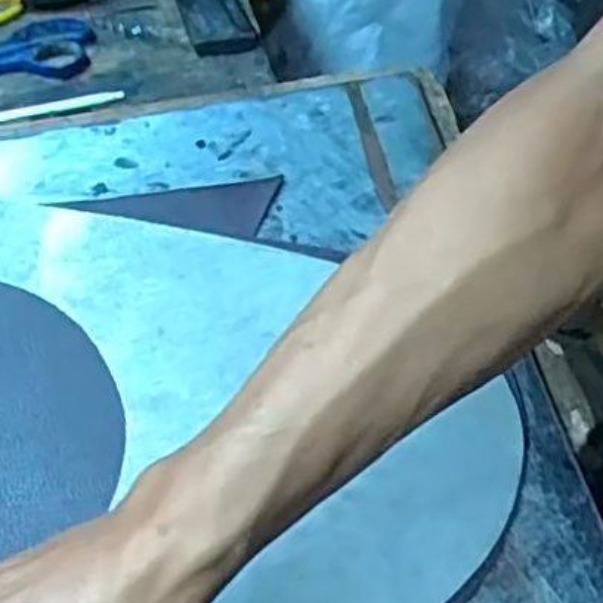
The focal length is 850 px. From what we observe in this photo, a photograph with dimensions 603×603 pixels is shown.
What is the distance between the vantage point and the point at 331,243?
52.7 centimetres

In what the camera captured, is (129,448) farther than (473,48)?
No

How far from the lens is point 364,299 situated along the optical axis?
31.3 centimetres

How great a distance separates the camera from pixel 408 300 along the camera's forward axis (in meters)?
0.31

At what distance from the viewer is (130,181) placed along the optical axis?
56.4 cm

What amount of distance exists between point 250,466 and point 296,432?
0.063 ft

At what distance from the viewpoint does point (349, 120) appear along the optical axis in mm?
587

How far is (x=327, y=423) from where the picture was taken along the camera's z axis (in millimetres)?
302

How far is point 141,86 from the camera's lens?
0.67 metres

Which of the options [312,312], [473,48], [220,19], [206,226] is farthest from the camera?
[473,48]

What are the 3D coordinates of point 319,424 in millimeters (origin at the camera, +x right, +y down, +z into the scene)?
(7, 43, 302)

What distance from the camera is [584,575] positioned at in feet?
1.33

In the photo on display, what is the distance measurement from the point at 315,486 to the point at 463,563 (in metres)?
0.13

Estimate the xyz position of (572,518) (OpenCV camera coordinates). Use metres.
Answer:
(0.131, 0.104, 0.421)

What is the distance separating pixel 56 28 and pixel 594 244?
54.7cm

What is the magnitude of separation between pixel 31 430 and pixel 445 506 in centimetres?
21.5

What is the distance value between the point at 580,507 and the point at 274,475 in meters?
0.20

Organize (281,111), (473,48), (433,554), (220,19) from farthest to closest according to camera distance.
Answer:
(473,48)
(220,19)
(281,111)
(433,554)

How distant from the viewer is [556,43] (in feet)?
5.55

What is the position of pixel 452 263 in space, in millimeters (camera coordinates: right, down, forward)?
(55, -14, 306)

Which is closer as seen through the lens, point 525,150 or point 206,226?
point 525,150

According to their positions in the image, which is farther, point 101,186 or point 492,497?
point 101,186

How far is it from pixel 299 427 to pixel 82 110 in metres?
0.41
